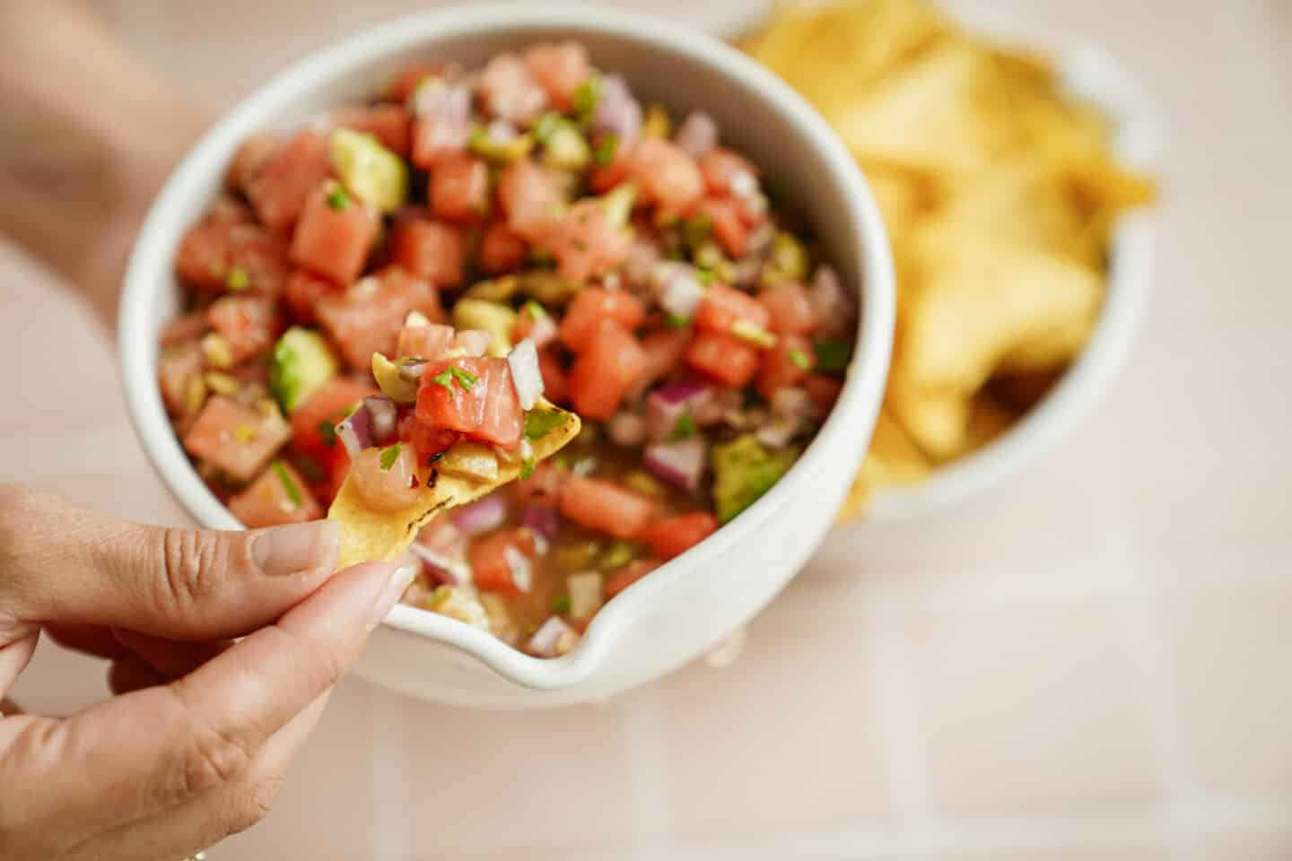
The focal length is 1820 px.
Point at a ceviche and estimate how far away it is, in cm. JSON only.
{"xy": [505, 335], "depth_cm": 35.4}
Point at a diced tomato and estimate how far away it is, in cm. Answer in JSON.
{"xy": [375, 314], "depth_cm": 35.7}
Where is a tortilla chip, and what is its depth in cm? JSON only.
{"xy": [431, 502], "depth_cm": 30.9}
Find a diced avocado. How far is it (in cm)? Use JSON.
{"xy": [746, 473], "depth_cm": 35.1}
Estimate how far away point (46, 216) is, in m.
0.508
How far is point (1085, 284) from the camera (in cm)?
48.8
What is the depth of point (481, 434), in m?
0.306
